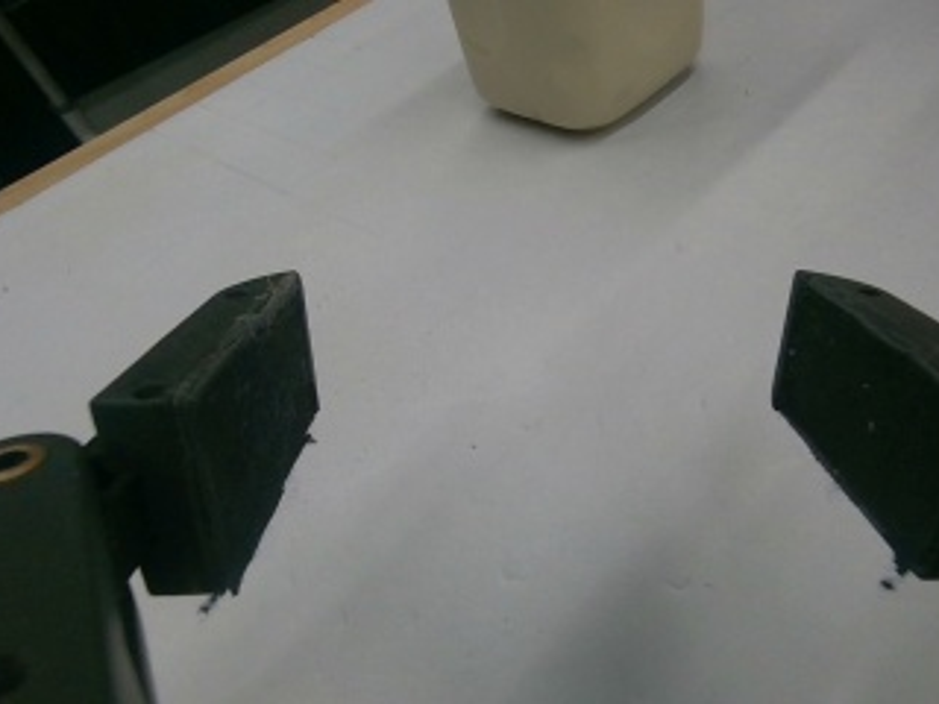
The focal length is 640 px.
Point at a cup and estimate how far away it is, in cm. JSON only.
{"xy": [576, 54], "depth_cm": 22.6}
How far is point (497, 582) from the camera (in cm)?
14.0
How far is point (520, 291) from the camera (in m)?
0.202
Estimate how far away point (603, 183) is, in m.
0.232
